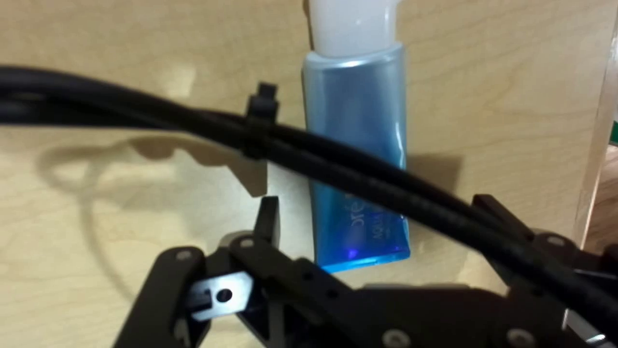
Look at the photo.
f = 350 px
The blue tube located at 355,101 is less than 6 cm from camera, true? Reply YES or NO. Answer: NO
Is the distance from the camera to the spot at 504,89 smaller than the distance from the camera to the spot at 538,309? Reply YES or NO. Answer: NO
In terms of depth, which comes first from the camera: the spot at 58,130 or the spot at 519,285? Answer: That's the spot at 519,285.
Let me know the depth of the spot at 90,189. Answer: Depth: 15.2 cm.
Which one is less deep in the scene, the spot at 387,143 or the spot at 125,28? Answer: I'd say the spot at 125,28.
